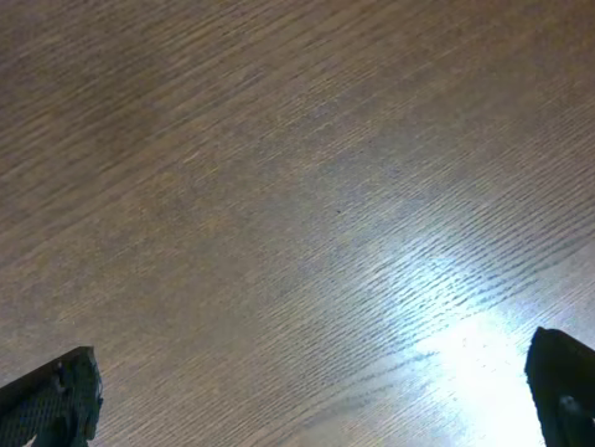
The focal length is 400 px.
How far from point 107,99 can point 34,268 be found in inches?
3.24

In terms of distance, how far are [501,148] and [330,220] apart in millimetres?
102

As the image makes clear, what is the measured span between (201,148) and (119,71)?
0.047 meters

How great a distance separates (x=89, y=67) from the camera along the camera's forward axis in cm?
16.8

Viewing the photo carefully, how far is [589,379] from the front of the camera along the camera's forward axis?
0.229 ft

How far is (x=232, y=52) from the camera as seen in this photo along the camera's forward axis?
17.9 cm

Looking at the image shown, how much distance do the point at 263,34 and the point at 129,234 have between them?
110 millimetres

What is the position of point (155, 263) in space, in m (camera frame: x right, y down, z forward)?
(-0.067, 0.019, 0.190)

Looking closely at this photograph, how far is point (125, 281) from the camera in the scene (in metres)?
0.188

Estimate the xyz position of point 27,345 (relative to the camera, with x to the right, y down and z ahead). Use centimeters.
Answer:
(-12.5, 5.7, 18.4)

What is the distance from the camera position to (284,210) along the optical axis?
0.198 m

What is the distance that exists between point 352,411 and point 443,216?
0.121 metres

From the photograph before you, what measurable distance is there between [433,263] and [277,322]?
0.091 metres

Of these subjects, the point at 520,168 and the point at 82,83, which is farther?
the point at 520,168

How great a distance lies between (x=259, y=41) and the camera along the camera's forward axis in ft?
0.593

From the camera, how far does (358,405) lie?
229 millimetres

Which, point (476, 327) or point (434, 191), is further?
point (476, 327)

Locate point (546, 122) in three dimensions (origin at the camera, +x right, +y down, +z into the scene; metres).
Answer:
(0.137, -0.056, 0.220)

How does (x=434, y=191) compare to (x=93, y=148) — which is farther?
(x=434, y=191)

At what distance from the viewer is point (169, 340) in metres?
0.198

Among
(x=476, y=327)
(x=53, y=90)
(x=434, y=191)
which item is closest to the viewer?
(x=53, y=90)

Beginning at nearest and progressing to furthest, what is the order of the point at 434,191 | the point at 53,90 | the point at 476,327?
the point at 53,90, the point at 434,191, the point at 476,327

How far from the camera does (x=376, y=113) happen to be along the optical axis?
0.199 metres
